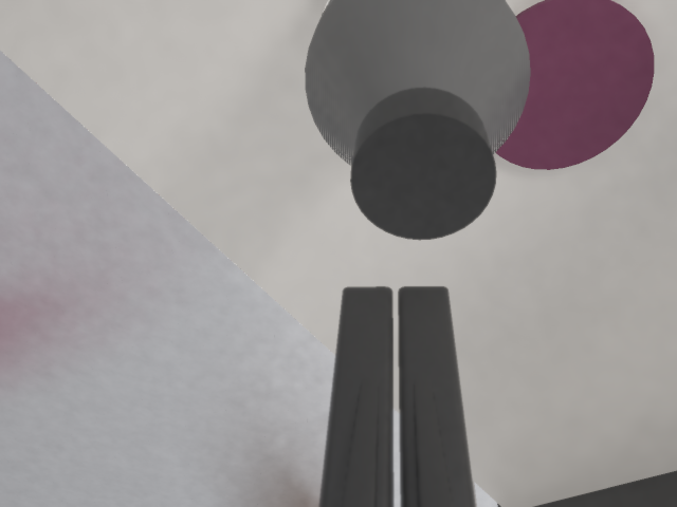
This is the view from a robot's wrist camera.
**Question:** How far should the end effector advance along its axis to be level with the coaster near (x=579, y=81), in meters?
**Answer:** 0.188m forward.

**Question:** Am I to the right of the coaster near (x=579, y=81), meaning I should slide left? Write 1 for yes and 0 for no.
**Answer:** 0

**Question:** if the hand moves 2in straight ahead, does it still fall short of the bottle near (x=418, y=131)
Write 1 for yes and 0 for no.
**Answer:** 0

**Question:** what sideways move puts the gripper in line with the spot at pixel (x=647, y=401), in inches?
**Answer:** Just about 8.6in to the right.

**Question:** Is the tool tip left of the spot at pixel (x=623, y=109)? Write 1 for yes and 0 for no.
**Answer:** 1

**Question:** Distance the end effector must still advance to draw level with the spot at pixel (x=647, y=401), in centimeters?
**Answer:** That'd be 18.9cm.

